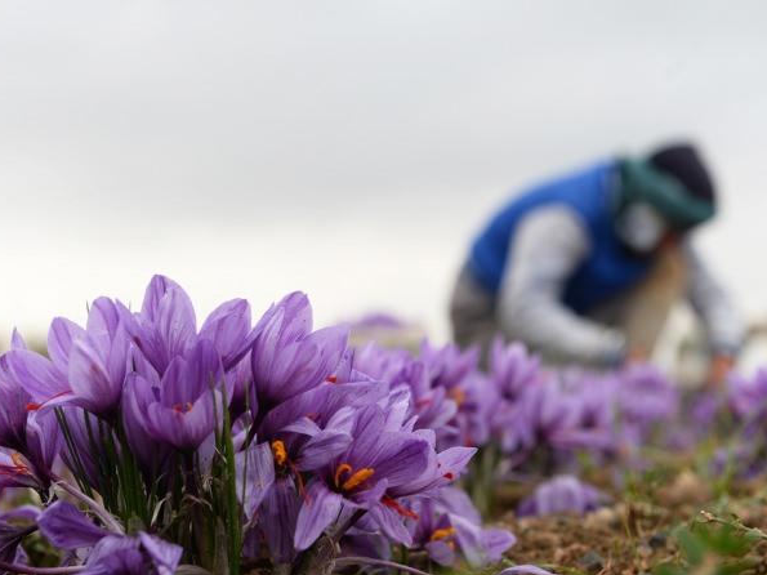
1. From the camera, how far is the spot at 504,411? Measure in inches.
Approx. 105.0 in.
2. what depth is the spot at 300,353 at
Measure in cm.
Approx. 209.7 cm.
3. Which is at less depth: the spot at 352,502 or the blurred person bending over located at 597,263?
The spot at 352,502.
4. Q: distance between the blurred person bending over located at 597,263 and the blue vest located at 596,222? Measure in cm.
Approx. 15.2 cm.
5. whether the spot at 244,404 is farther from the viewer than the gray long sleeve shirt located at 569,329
Nope.
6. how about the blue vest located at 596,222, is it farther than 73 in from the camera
Yep.
